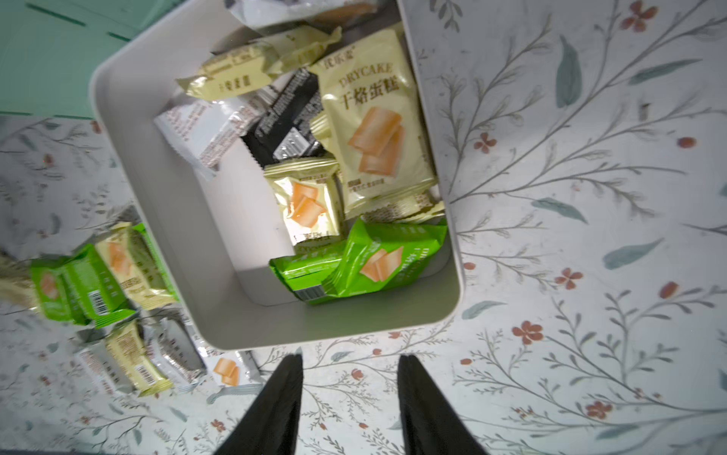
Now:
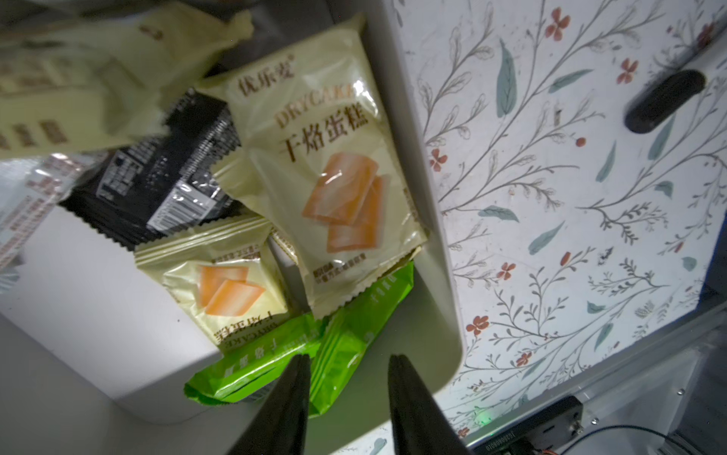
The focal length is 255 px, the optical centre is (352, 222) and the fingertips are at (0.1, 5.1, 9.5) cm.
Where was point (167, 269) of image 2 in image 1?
[276, 179]
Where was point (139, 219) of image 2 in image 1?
[270, 151]
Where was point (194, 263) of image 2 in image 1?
[290, 179]
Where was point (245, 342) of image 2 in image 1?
[309, 251]
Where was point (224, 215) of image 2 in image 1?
[313, 155]
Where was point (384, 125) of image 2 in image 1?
[411, 92]
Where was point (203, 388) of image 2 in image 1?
[278, 266]
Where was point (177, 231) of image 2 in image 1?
[286, 159]
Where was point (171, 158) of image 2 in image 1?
[291, 112]
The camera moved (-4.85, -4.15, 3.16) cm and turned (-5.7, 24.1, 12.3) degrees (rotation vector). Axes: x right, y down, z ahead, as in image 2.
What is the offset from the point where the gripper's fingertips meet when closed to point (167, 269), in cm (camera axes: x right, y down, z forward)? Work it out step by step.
In image 1: (276, 179)
Lens distortion: small, but non-square pixels can throw off triangulation
Estimated depth ≈ 10.4 cm
Right of the camera = (x - centre x) × depth / focal length = (167 - 352) × 10.4 / 255 = -7.5 cm
Down from the camera = (y - centre y) × depth / focal length = (269 - 222) × 10.4 / 255 = 1.9 cm
Offset = (right, down, depth) - fingertips = (-7.5, 1.9, 10.4) - (0.1, 5.1, 9.5) = (-7.6, -3.2, 0.9) cm
Would closing now pinch that exact spot? no
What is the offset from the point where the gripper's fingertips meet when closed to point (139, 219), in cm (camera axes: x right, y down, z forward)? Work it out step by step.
In image 1: (270, 151)
Lens distortion: small, but non-square pixels can throw off triangulation
Estimated depth ≈ 10.1 cm
Right of the camera = (x - centre x) × depth / focal length = (139 - 352) × 10.1 / 255 = -8.4 cm
Down from the camera = (y - centre y) × depth / focal length = (219 - 222) × 10.1 / 255 = -0.1 cm
Offset = (right, down, depth) - fingertips = (-8.4, -0.1, 10.1) - (0.1, 5.1, 9.5) = (-8.5, -5.2, 0.6) cm
Would closing now pinch that exact spot? no
